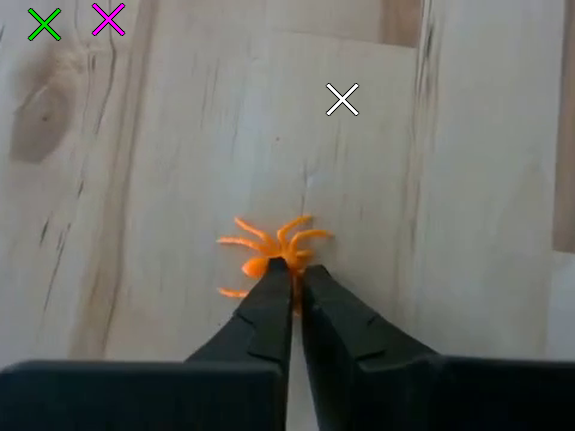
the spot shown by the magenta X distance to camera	9.1 centimetres
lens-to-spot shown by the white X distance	9.2 centimetres
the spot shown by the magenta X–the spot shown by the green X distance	1.6 centimetres
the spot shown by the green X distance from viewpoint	9.0 centimetres
